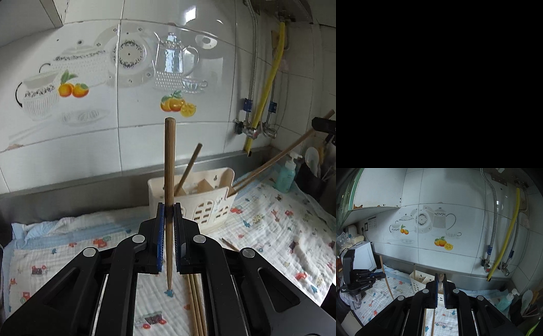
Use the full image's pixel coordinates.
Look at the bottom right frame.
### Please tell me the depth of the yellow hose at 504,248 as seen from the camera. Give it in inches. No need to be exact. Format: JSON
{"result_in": 11}

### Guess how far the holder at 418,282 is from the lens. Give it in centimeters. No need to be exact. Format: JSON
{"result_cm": 33}

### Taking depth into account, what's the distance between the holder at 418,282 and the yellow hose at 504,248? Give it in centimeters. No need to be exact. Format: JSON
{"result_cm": 43}

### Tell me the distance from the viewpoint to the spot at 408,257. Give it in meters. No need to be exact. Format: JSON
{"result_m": 0.51}

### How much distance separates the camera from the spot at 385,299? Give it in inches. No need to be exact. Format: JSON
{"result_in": 13}

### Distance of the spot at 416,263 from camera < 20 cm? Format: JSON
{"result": false}

